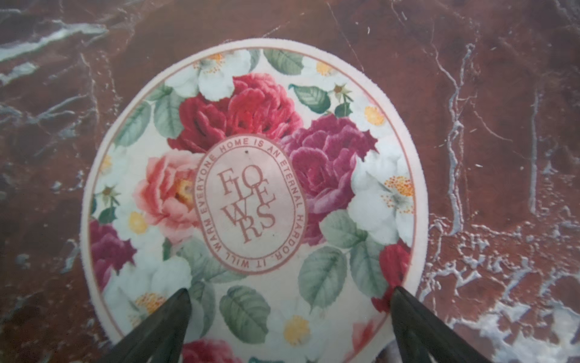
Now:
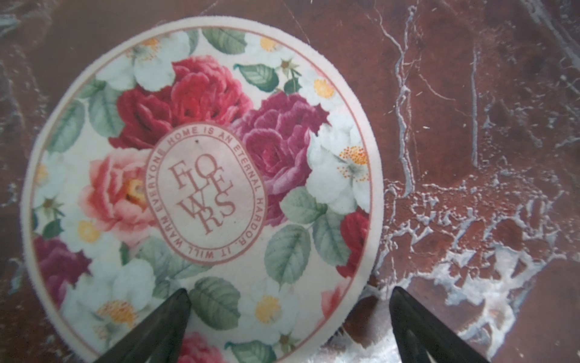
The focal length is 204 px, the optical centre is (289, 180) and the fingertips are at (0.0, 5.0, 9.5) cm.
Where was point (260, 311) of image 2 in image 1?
[288, 331]
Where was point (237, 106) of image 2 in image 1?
[288, 124]
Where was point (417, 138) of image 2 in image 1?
[469, 176]
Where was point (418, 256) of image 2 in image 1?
[463, 301]
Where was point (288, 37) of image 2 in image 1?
[344, 63]
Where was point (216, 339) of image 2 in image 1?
[241, 351]
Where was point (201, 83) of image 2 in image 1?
[257, 98]
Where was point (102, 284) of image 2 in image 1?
[143, 275]
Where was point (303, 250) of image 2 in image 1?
[339, 275]
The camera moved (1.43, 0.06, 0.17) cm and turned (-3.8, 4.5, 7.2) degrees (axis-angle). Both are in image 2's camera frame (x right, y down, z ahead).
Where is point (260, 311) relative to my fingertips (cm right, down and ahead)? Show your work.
Match in image 1: (288, 331)
Lens distortion: small
Corrected for the turn = (288, 331) rotated by (3.8, -4.5, -7.2) degrees = (290, 311)
Parallax in x = 290 − 260 = 30 px
Pixels from centre = 290 − 289 = 1 px
Depth = (focal length × move right − pixels from centre × move ahead) ÷ parallax = (204 × 1.43 − 1 × 0.17) ÷ 30 = (291.72 − 0.17) ÷ 30 = 291.55 ÷ 30 = 9.7 cm
Right of the camera ≈ -1.4 cm
Down from the camera ≈ 5.9 cm
Offset = (right, down, depth) − fingertips = (-1.4, 5.9, 9.7) − (0.0, 5.0, 9.5) = (-1.4, 0.9, 0.2) cm
Between the fingers? yes
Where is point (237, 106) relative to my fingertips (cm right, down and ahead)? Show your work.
Match in image 1: (288, 124)
Lens distortion: small
Corrected for the turn = (288, 124) rotated by (3.8, -4.5, -7.2) degrees = (264, 110)
Parallax in x = 264 − 237 = 27 px
Pixels from centre = 264 − 289 = -25 px
Depth = (focal length × move right − pixels from centre × move ahead) ÷ parallax = (204 × 1.43 − (-25) × 0.17) ÷ 27 = (291.72 − (-4.25)) ÷ 27 = 295.97 ÷ 27 = 11.0 cm
Right of the camera ≈ -2.8 cm
Down from the camera ≈ -3.7 cm
Offset = (right, down, depth) − fingertips = (-2.8, -3.7, 11.0) − (0.0, 5.0, 9.5) = (-2.8, -8.7, 1.5) cm
Between the fingers? no
